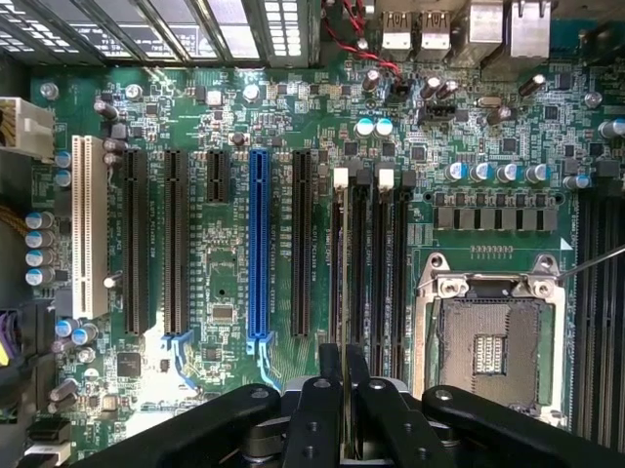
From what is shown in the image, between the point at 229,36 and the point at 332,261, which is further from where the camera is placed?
the point at 332,261

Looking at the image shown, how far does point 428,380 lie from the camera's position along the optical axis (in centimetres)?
19.4

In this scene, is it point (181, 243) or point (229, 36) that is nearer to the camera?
point (229, 36)

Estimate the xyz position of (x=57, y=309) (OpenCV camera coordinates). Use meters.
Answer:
(-0.126, 0.035, 0.188)

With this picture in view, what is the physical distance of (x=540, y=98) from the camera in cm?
19.1

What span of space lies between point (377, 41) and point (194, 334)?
0.171 m

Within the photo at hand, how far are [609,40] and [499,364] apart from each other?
163mm

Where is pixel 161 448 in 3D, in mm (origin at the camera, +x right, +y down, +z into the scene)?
(-30, 42, 76)

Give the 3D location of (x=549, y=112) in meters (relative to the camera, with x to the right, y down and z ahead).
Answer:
(0.119, -0.063, 0.190)

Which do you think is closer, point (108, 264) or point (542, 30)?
point (542, 30)

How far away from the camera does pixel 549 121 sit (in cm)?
19.1

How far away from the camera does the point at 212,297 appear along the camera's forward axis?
7.64 inches

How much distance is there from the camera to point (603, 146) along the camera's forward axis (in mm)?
191

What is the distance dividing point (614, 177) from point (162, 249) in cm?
22.7

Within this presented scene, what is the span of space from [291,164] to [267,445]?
0.132 meters

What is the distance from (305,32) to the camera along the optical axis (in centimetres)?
15.7

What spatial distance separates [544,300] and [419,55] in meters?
0.137

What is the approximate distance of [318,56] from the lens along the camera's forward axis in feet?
0.602

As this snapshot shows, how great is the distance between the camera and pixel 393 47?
175 millimetres

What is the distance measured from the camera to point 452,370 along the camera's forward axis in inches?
7.60

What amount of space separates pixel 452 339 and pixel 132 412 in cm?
16.7
